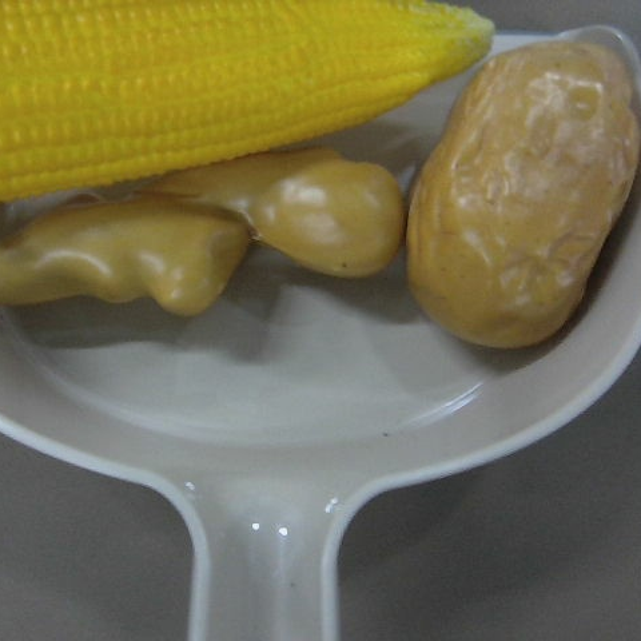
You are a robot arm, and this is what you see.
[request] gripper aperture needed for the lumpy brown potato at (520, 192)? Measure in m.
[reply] roughly 0.053 m
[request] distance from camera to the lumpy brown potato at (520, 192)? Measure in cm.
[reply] roughly 16.6 cm
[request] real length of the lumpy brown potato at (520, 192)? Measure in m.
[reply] roughly 0.090 m
